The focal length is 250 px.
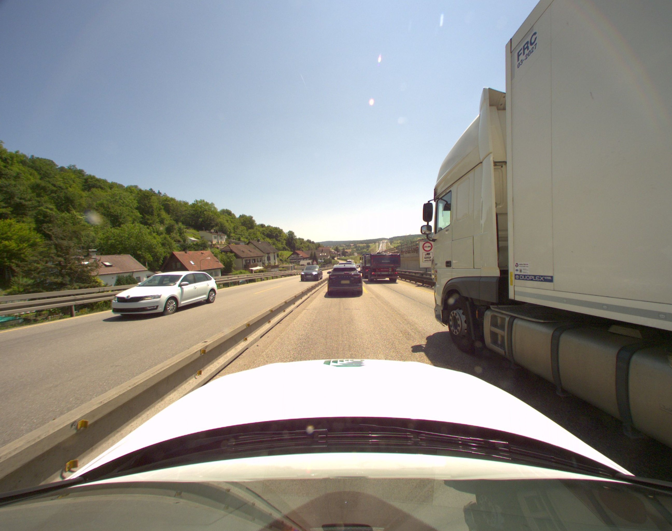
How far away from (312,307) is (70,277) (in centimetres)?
3747

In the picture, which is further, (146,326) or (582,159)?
(146,326)

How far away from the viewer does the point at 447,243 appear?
4734mm

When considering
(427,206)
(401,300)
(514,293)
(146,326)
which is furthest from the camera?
(401,300)

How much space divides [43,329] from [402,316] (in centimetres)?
986

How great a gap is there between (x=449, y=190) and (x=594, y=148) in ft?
9.67

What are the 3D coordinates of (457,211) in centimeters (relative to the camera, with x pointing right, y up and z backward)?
(205, 90, -440)

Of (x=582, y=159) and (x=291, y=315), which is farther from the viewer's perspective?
(x=291, y=315)

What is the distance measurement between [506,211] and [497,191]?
33cm

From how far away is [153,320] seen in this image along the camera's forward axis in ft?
24.7

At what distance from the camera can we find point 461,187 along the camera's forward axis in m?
4.19

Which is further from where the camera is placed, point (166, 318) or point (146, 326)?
point (166, 318)

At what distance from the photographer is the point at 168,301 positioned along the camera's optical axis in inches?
347

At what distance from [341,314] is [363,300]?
10.8ft

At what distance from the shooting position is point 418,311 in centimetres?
812

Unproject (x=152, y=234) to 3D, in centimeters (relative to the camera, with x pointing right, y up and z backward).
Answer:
(-4395, 686, -5884)

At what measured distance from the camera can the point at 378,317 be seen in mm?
7184

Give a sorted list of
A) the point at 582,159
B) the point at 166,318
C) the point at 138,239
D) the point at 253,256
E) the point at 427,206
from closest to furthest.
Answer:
the point at 582,159
the point at 427,206
the point at 166,318
the point at 138,239
the point at 253,256

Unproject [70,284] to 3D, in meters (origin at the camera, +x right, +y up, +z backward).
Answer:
(-31.06, -2.32, -28.95)

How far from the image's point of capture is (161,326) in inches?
270

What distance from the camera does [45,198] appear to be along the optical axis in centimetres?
6236

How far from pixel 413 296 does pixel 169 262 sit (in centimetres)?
6147

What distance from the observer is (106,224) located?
62364 millimetres
